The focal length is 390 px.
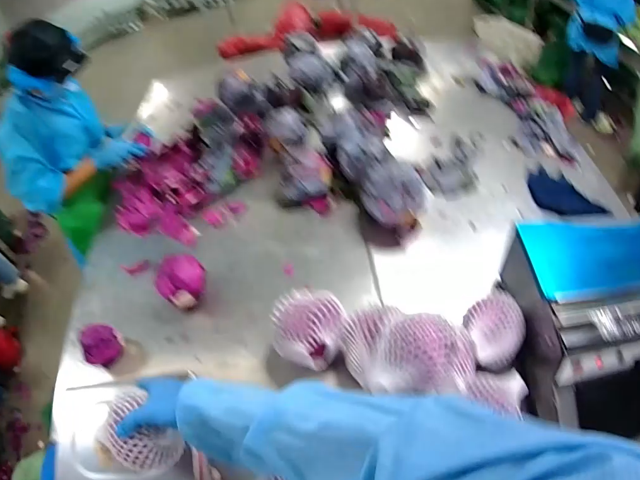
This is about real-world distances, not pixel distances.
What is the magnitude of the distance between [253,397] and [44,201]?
2.987ft

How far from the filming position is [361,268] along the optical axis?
32.02 inches

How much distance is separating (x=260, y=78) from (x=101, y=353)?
0.96m

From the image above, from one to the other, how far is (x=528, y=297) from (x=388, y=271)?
0.33 metres

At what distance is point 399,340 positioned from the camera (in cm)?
51.9

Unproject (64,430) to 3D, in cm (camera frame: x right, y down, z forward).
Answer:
(-47.9, 34.5, 54.6)

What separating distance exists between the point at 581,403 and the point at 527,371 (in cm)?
14.1

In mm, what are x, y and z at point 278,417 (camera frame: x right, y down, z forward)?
(-40, 180, 365)

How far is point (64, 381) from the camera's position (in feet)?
2.21

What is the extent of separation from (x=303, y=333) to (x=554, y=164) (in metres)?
0.86

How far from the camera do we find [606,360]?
1.652ft

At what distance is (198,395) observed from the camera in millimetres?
385

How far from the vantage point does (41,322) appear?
1.65 meters

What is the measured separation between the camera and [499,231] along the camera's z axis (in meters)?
0.86

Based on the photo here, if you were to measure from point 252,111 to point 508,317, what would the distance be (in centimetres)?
95.2

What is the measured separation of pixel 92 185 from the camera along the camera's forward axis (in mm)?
1057

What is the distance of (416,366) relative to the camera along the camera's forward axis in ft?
1.63

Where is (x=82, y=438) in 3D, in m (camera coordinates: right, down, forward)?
(-0.417, 0.339, 0.522)
